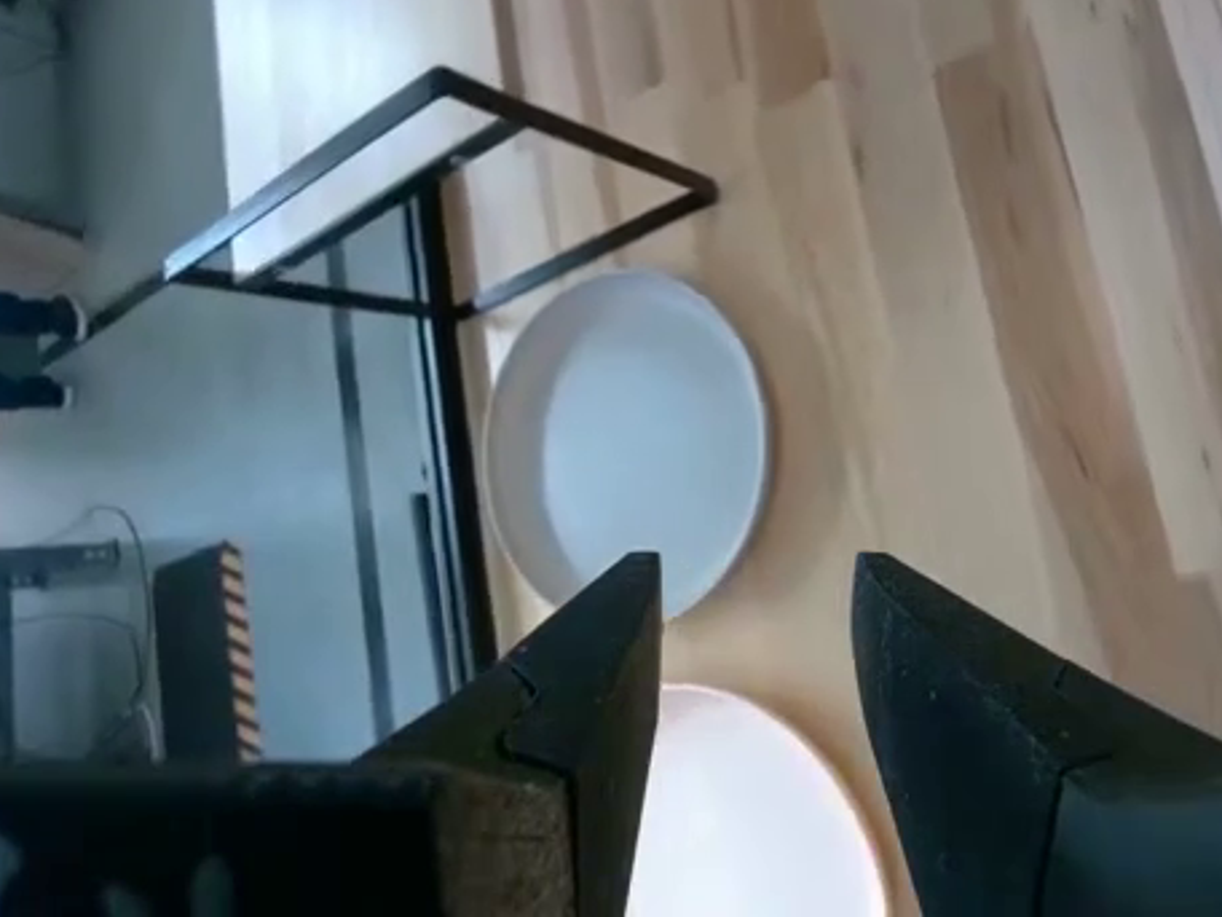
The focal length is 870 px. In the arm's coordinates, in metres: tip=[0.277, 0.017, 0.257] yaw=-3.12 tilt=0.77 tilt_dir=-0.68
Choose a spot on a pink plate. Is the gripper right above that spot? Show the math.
Pink plate: pixel (738, 811)
Going straight down, the gripper lands at: (1149, 557)
Gap right in the picture ≈ -0.186 m
Gap up in the picture ≈ -0.122 m
Picture right, in the arm's axes = (cos(yaw), sin(yaw)) = (cos(-3.12), sin(-3.12)) = (-1.000, -0.022)
Picture up, in the arm's axes = (-sin(yaw), cos(yaw)) = (0.022, -1.000)
Move = gap right * picture right + gap up * picture up = -0.186 * (-1.000, -0.022) + (-0.122) * (0.022, -1.000) = (0.183, 0.126) m
New position = tip + move = (0.277, 0.017) + (0.183, 0.126) = (0.460, 0.143) m
Distance to move = sqrt(0.183^2 + 0.126^2) = 0.222 m
Lined up (within 0.02 m)? 0.222 >= 0.02, so no
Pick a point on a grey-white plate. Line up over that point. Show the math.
Grey-white plate: pixel (628, 449)
Going straight down, the gripper lands at: (1149, 557)
Gap right in the picture ≈ -0.248 m
Gap up in the picture ≈ 0.057 m
Picture right, in the arm's axes = (cos(yaw), sin(yaw)) = (cos(-3.12), sin(-3.12)) = (-1.000, -0.022)
Picture up, in the arm's axes = (-sin(yaw), cos(yaw)) = (0.022, -1.000)
Move = gap right * picture right + gap up * picture up = -0.248 * (-1.000, -0.022) + 0.057 * (0.022, -1.000) = (0.249, -0.052) m
New position = tip + move = (0.277, 0.017) + (0.249, -0.052) = (0.526, -0.035) m
Distance to move = sqrt(0.249^2 + (-0.052)^2) = 0.254 m
Already lined up (within 0.02 m)? 0.254 >= 0.02, so no
